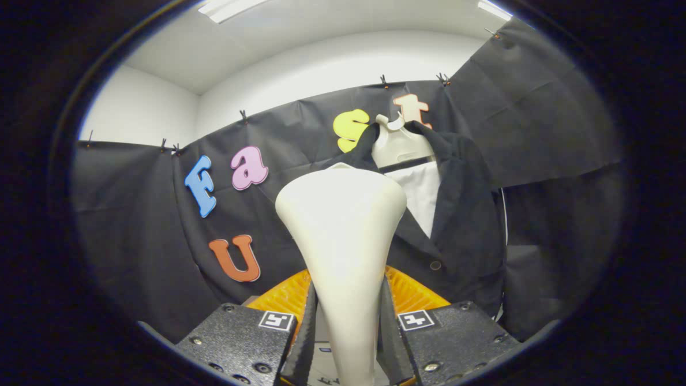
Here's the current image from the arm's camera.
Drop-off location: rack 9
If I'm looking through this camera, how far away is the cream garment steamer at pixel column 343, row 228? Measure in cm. 10.8 centimeters.
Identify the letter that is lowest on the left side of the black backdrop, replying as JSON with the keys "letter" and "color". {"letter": "U", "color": "orange"}
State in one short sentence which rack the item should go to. The item should go to rack 9.
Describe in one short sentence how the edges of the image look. The edges are dark, with the scene showing inside a rounded fisheye view.
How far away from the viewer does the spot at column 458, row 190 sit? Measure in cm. 29.1 centimeters.
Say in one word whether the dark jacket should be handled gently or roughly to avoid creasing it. Gently
